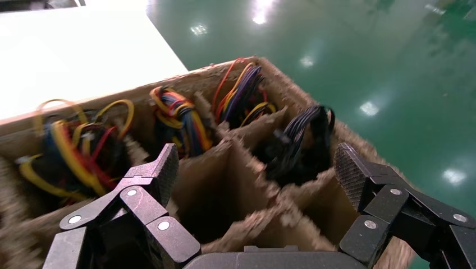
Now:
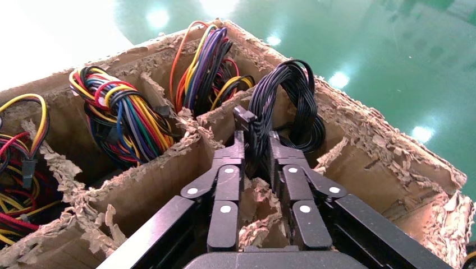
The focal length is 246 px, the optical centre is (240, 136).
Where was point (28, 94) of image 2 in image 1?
[122, 100]
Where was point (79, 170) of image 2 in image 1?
[148, 155]
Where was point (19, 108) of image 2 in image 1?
[115, 108]
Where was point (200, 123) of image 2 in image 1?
[233, 135]
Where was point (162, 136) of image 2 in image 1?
[206, 140]
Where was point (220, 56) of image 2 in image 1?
[254, 87]
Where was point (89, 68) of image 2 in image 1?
[163, 87]
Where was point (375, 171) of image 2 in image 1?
hidden
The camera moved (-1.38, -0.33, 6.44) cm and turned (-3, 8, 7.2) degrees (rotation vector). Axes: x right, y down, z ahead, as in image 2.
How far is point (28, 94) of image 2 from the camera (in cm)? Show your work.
Same point in image 1: (122, 100)
Lens distortion: small
With the camera's turn undone = (122, 100) rotated by (3, -8, -7.2) degrees = (70, 102)
Shift in x = 70 - 28 = 42 px
Pixels from centre = 70 - 240 = -170 px
Depth = (focal length * move right - pixels from centre * move ahead) / shift = (246 * (-1.38) - (-170) * 6.44) / 42 = (-339.48 - (-1094.8)) / 42 = 755.32 / 42 = 18.0 cm
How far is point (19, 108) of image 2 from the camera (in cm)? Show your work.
Same point in image 1: (115, 108)
Lens distortion: small
With the camera's turn undone = (115, 108) rotated by (3, -8, -7.2) degrees = (64, 112)
Shift in x = 64 - 19 = 45 px
Pixels from centre = 64 - 240 = -176 px
Depth = (focal length * move right - pixels from centre * move ahead) / shift = (246 * (-1.38) - (-176) * 6.44) / 45 = (-339.48 - (-1133.44)) / 45 = 793.96 / 45 = 17.6 cm
